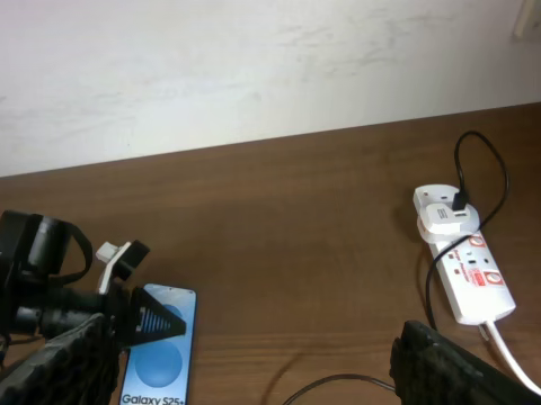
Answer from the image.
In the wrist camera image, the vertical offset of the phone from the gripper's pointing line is 12 inches down.
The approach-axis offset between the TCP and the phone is 9 inches.
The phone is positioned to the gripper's left.
